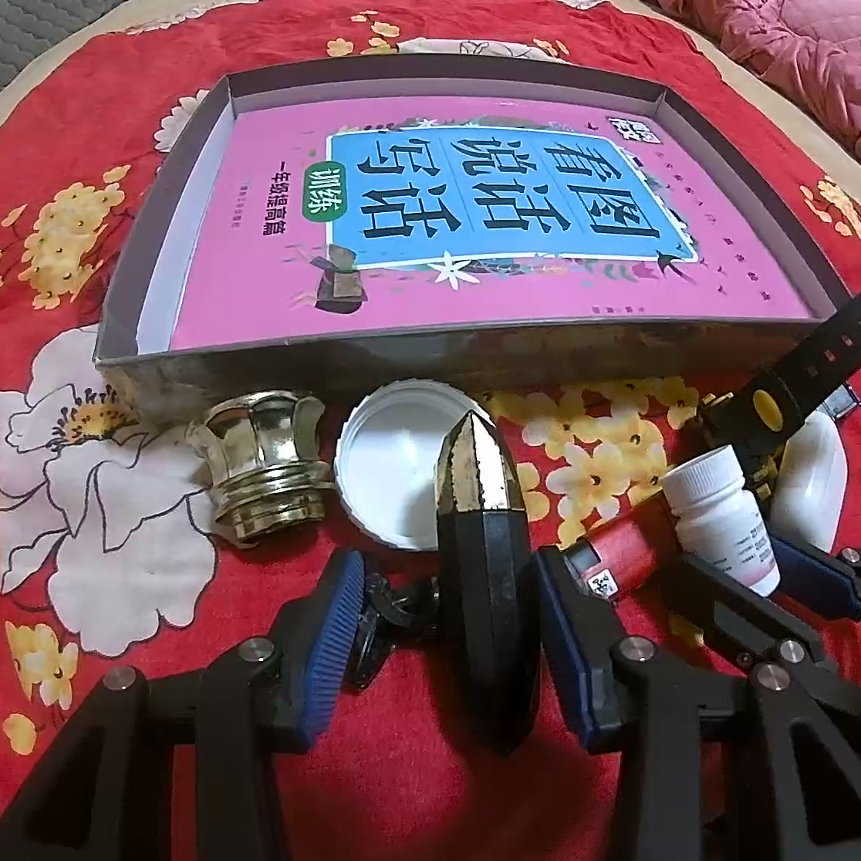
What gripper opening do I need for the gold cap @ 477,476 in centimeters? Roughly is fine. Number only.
2

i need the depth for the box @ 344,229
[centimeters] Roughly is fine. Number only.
18

